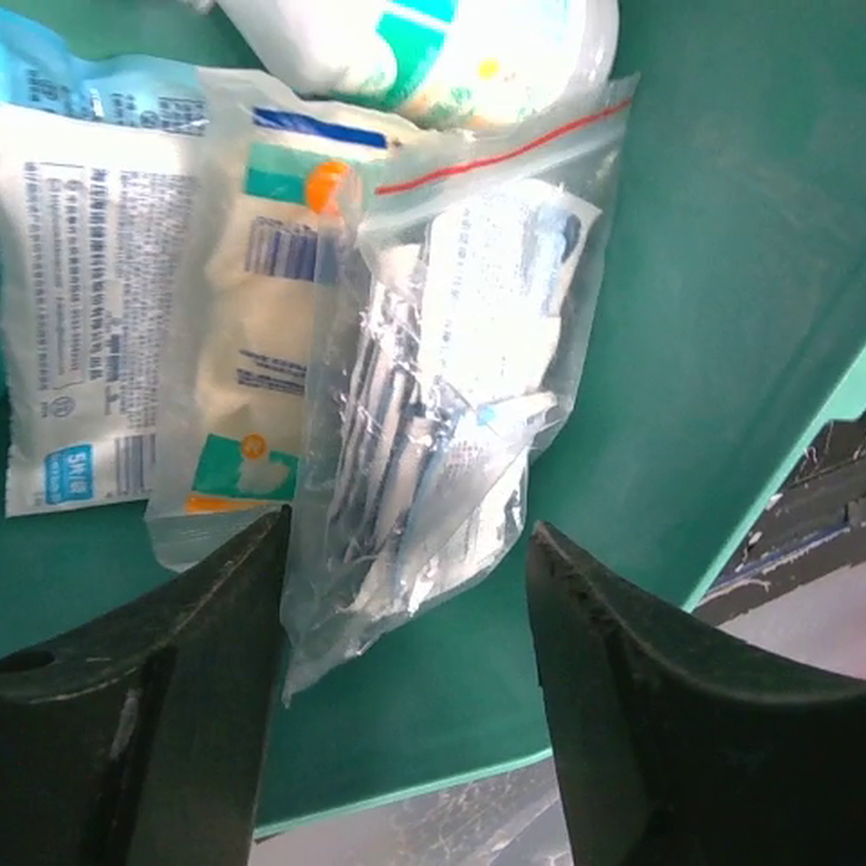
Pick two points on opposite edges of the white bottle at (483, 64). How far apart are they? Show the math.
True size ≈ 7.1 cm
Edges: (266, 64), (610, 64)
Size in the image = 610 - 266 = 344 px
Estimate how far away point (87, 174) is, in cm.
12.5
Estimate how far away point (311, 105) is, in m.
0.13
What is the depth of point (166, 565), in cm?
16.2
